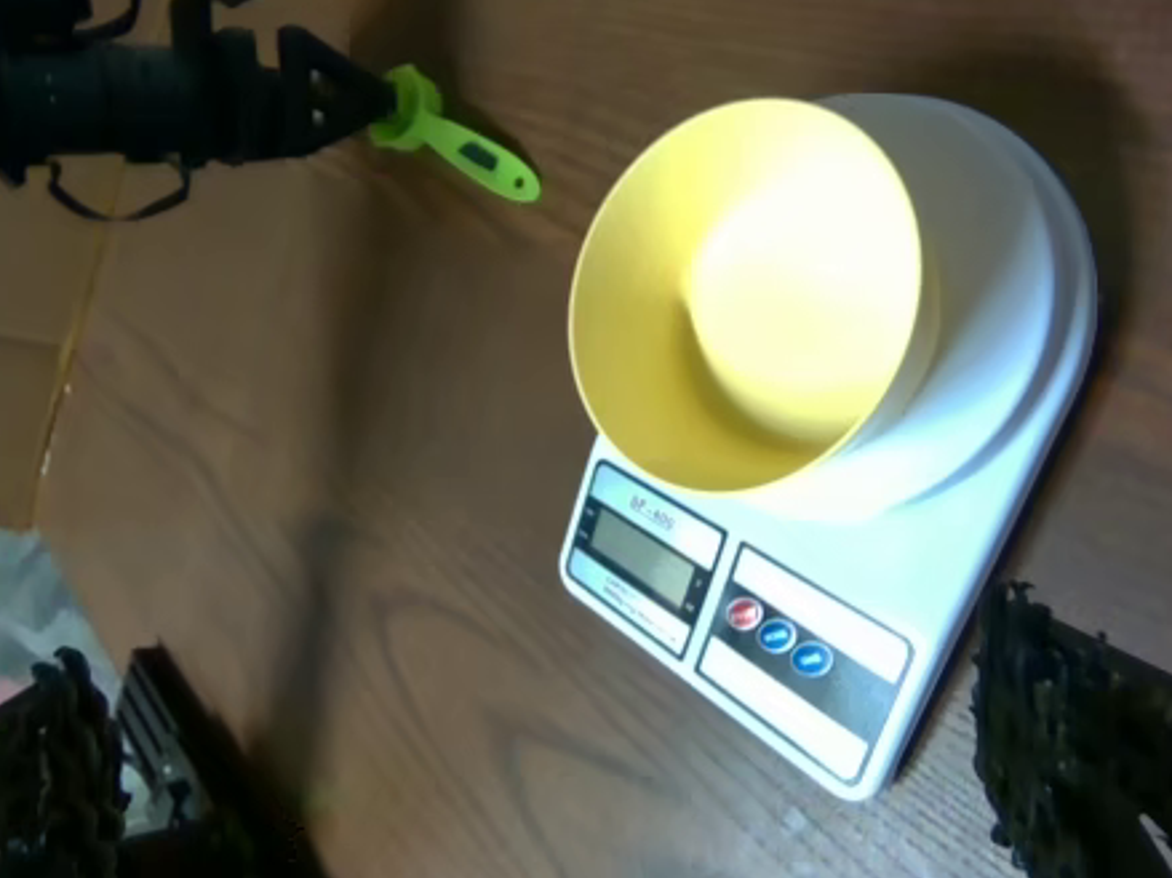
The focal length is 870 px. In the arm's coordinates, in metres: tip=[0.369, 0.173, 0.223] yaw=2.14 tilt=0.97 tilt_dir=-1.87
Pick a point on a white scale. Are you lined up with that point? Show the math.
White scale: at (802, 612)
Spot straight below the gripper: (1049, 661)
Gap right in the image: about -0.069 m
Gap up in the image: about 0.015 m
Image right, in the arm's axes = (cos(yaw), sin(yaw)) = (cos(2.14), sin(2.14)) = (-0.539, 0.842)
Image up, in the arm's axes = (-sin(yaw), cos(yaw)) = (-0.842, -0.539)
Move = gap right * image right + gap up * image up = -0.069 * (-0.539, 0.842) + 0.015 * (-0.842, -0.539) = (0.025, -0.066) m
Target = tip + move = (0.369, 0.173) + (0.025, -0.066) = (0.394, 0.107) m
Distance to move = sqrt(0.025^2 + (-0.066)^2) = 0.071 m
Lined up (within 0.02 m)? 0.071 >= 0.02, so no
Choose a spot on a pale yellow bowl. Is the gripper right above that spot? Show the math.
Pale yellow bowl: at (748, 305)
Spot straight below the gripper: (1049, 661)
Gap right in the image: about -0.066 m
Gap up in the image: about 0.117 m
Image right, in the arm's axes = (cos(yaw), sin(yaw)) = (cos(2.14), sin(2.14)) = (-0.539, 0.842)
Image up, in the arm's axes = (-sin(yaw), cos(yaw)) = (-0.842, -0.539)
Move = gap right * image right + gap up * image up = -0.066 * (-0.539, 0.842) + 0.117 * (-0.842, -0.539) = (-0.063, -0.119) m
Target = tip + move = (0.369, 0.173) + (-0.063, -0.119) = (0.306, 0.054) m
Distance to move = sqrt((-0.063)^2 + (-0.119)^2) = 0.135 m
Lined up (within 0.02 m)? 0.135 >= 0.02, so no
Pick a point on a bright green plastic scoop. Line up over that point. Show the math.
Bright green plastic scoop: at (417, 126)
Spot straight below the gripper: (1049, 661)
Gap right in the image: about -0.267 m
Gap up in the image: about 0.277 m
Image right, in the arm's axes = (cos(yaw), sin(yaw)) = (cos(2.14), sin(2.14)) = (-0.539, 0.842)
Image up, in the arm's axes = (-sin(yaw), cos(yaw)) = (-0.842, -0.539)
Move = gap right * image right + gap up * image up = -0.267 * (-0.539, 0.842) + 0.277 * (-0.842, -0.539) = (-0.089, -0.374) m
Target = tip + move = (0.369, 0.173) + (-0.089, -0.374) = (0.280, -0.201) m
Distance to move = sqrt((-0.089)^2 + (-0.374)^2) = 0.384 m
Already lined up (within 0.02 m)? 0.384 >= 0.02, so no
